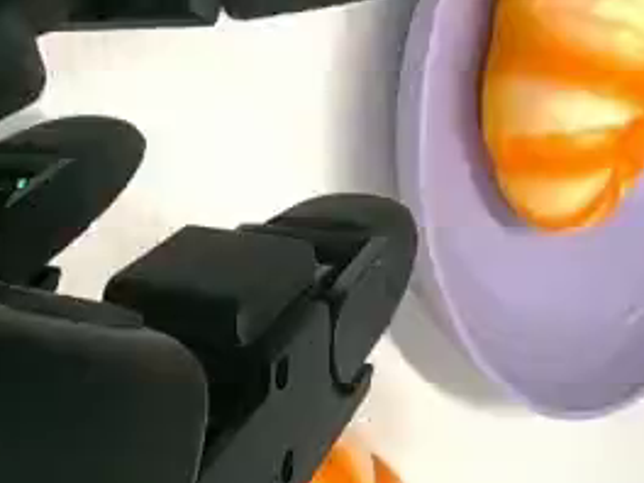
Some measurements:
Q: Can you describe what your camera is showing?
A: Black gripper parts fill the left side over a white surface, with a lavender dish holding an orange-and-cream striped item on the right and another orange-and-white item partly visible at the bottom.
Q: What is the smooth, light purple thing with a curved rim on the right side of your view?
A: It looks like a plate or shallow dish.
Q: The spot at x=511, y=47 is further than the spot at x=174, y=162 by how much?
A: 5.8 cm
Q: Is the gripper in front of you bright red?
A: No, the gripper is black.
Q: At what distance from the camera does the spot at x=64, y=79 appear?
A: 22.3 cm
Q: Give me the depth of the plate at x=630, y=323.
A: 41.4 cm
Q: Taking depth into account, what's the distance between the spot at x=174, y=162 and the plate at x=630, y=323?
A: 23.8 cm
